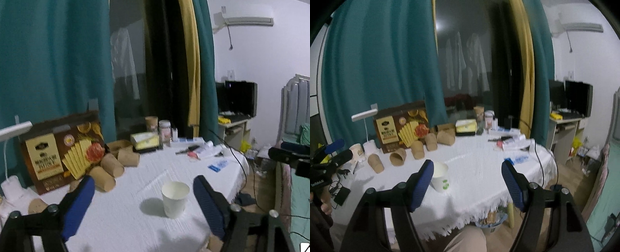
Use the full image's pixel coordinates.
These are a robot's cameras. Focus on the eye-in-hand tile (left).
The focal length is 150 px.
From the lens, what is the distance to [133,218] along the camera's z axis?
0.349 metres

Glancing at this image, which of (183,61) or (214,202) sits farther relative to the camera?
(183,61)

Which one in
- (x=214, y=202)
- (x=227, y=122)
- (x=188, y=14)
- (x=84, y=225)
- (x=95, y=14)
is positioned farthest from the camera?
(x=227, y=122)

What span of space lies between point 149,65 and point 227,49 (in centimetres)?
146.2

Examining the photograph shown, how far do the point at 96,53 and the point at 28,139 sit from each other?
1.484ft

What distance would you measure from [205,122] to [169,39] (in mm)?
858

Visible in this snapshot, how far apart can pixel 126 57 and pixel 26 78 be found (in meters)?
1.280

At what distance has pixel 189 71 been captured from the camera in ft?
3.885

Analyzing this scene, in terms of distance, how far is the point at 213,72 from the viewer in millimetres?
1216

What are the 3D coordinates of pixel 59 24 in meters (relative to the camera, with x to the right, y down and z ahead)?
(-0.411, -0.470, 0.451)

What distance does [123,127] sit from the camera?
1.410 metres

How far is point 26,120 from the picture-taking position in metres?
0.433

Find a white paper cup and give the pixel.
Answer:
[174, 199]

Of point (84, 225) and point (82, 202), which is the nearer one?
point (82, 202)

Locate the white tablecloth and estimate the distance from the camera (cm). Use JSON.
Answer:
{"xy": [121, 226], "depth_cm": 31.5}

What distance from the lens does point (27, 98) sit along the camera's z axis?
1.384ft

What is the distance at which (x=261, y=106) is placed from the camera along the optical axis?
6.145ft

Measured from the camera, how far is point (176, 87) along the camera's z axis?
1.371 meters

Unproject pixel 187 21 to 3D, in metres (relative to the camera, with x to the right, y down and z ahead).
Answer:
(0.296, -0.903, 1.033)
